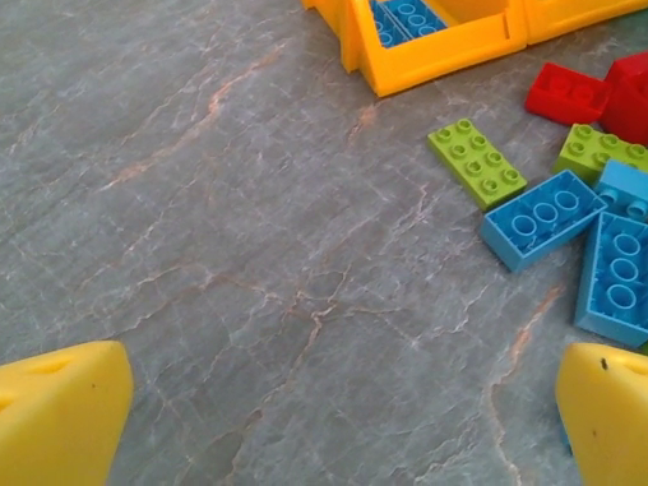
Does the gripper's current heading miss the lime green lego at (491, 180) by a distance exceeding 2 inches? -> Yes.
Getting the blue lego at (630, 191) to the lime green lego at (491, 180) means moving it which way on screen, right or left? -> Left.
Which side of the blue brick at (554, 212) are the jaws on in the picture, left or right? -> Left.
